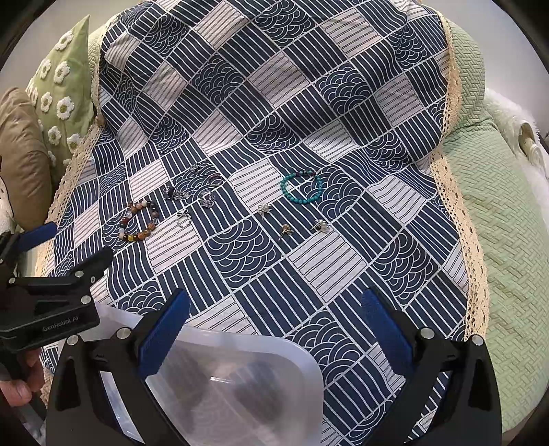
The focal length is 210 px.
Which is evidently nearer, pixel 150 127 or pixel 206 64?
pixel 206 64

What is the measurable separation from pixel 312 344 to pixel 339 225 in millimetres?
152

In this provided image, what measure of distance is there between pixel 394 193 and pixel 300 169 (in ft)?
0.483

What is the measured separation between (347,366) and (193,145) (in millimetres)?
420

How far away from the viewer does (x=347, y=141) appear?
0.332 metres

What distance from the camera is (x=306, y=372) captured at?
0.127m

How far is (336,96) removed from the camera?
26.9cm

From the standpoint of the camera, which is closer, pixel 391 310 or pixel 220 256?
pixel 391 310

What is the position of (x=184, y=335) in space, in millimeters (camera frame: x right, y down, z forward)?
(-70, 84, 140)

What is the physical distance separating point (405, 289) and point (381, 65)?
1.082 feet

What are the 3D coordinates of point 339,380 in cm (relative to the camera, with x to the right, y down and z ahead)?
(6.8, 15.7, 16.9)

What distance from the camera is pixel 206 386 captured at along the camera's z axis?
0.172 meters

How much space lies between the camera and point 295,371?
13.3cm

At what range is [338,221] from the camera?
271mm

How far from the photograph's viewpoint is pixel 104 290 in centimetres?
21.6

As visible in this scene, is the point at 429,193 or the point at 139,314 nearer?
the point at 139,314

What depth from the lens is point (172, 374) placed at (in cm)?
17.6
